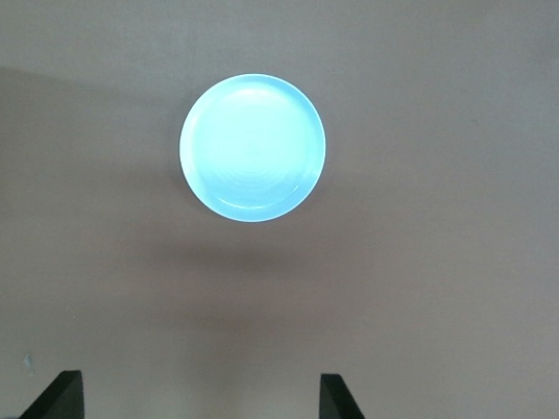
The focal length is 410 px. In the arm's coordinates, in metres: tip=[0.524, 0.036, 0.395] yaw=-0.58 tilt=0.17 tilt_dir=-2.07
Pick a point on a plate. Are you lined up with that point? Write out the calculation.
Plate: at (251, 148)
Going straight down, the gripper lands at: (216, 198)
Gap right in the picture ≈ 0.047 m
Gap up in the picture ≈ 0.065 m
Picture right, in the arm's axes = (cos(yaw), sin(yaw)) = (cos(-0.58), sin(-0.58)) = (0.836, -0.548)
Picture up, in the arm's axes = (-sin(yaw), cos(yaw)) = (0.548, 0.836)
Move = gap right × picture right + gap up × picture up = 0.047 × (0.836, -0.548) + 0.065 × (0.548, 0.836) = (0.075, 0.029) m
New position = tip + move = (0.524, 0.036) + (0.075, 0.029) = (0.599, 0.065) m
Length of the move = √(0.075² + 0.029²) = 0.080 m
Lined up (within 0.02 m)? 0.080 ≥ 0.02, so no
